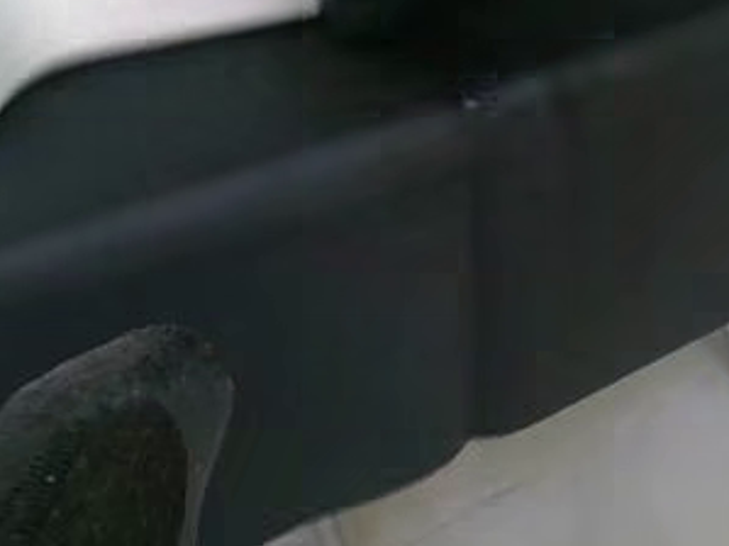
Prompt: The point at <530, 349> farther than the point at <462, 208> by in millimeters? Digits only.
Response: 44

Prompt: What is the direct line distance between the point at <313, 452> and the point at <647, 113> in millimeters? Digits only.
Response: 131

Prompt: What's the z-distance of the point at <647, 113> from the camera in millimeters? Digits only.
Response: 262

Prompt: Estimate the camera's range to the point at <564, 396>. (Unit: millimeters) Digits only.
Response: 315

Prompt: distance camera the point at <313, 452>
(Unit: millimeters) Digits only.
Response: 283

Prompt: How much is the distance from the point at <135, 140> to the point at <564, 396> in millimeters? Digits only.
Response: 157

Prompt: What's the distance from my viewpoint to the point at <486, 74> in millimeters? Digits only.
Response: 246

Prompt: How far from the camera would you say the point at <135, 140> is in millimeters? Digits only.
Response: 237

